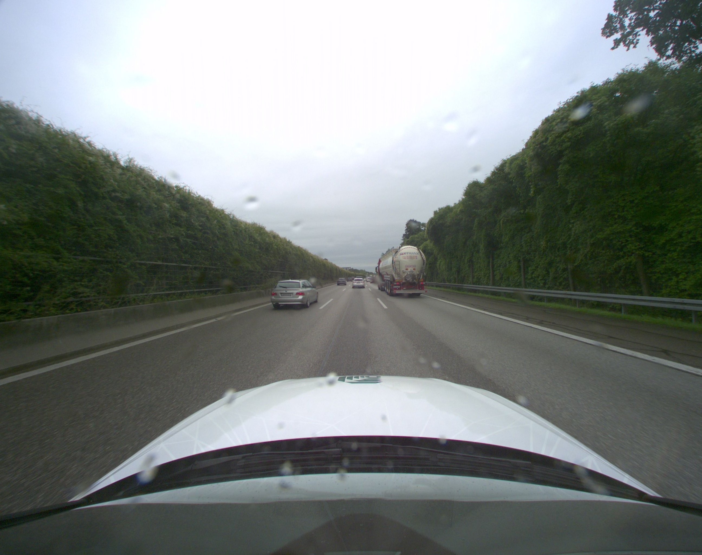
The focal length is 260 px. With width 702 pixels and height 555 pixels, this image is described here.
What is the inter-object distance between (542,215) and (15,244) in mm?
19016

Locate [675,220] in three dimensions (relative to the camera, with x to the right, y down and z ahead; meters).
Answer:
(11.14, -1.92, 9.16)

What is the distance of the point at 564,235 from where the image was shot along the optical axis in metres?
13.5

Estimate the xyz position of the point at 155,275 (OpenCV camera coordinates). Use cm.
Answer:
(-690, -1, 902)

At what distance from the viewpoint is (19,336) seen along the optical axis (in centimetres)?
469

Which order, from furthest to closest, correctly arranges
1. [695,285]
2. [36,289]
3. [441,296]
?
[441,296] → [695,285] → [36,289]

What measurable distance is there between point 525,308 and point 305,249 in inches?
1005

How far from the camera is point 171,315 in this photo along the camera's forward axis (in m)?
8.42

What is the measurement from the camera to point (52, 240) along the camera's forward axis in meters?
5.67

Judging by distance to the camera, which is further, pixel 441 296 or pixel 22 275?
pixel 441 296

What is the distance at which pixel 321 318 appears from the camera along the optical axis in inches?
396

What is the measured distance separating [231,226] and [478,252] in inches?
850

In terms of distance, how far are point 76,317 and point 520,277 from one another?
71.7 feet

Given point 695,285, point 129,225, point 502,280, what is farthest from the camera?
point 502,280

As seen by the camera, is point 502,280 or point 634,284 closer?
point 634,284

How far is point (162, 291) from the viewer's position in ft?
30.5

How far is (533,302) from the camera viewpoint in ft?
44.9

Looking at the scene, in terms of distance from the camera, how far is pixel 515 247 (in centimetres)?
1781

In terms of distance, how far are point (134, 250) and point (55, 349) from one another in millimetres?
3762

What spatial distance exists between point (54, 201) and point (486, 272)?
25.3m

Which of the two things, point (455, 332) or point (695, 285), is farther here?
point (695, 285)

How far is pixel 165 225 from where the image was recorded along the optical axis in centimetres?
897

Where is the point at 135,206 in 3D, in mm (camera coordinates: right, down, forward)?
(-6501, -2011, 7739)
